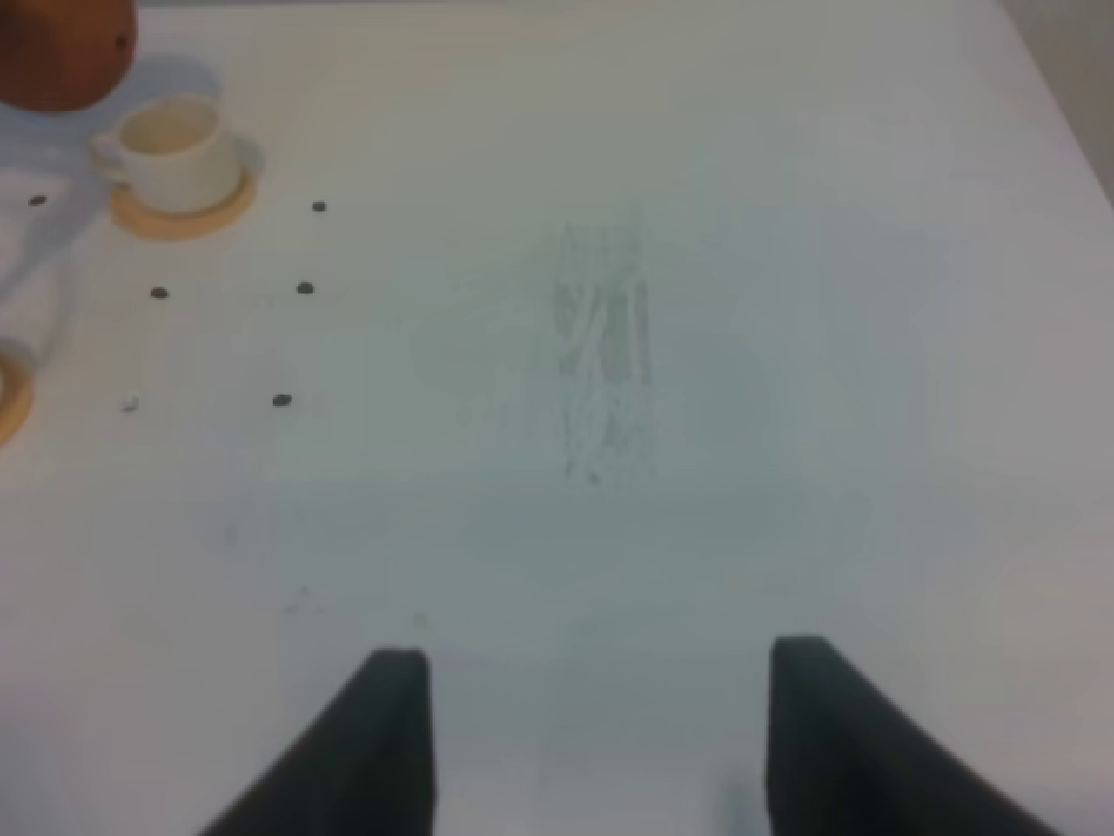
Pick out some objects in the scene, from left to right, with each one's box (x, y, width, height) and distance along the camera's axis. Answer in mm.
1. round wooden coaster: [0, 354, 33, 92]; 462 mm
2. white cup: [89, 94, 155, 120]; 506 mm
3. round wooden coaster: [110, 171, 146, 71]; 540 mm

